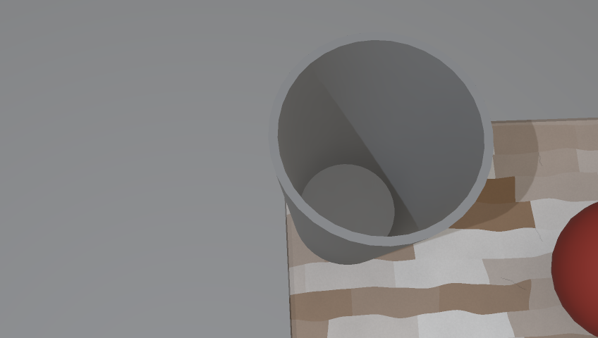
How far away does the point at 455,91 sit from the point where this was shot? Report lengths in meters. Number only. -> 0.24
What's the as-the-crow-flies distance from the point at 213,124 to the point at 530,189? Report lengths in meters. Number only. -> 1.01
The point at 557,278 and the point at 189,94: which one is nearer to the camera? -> point at 557,278
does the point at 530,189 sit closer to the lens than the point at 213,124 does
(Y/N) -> Y
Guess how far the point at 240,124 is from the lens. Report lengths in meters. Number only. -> 1.31
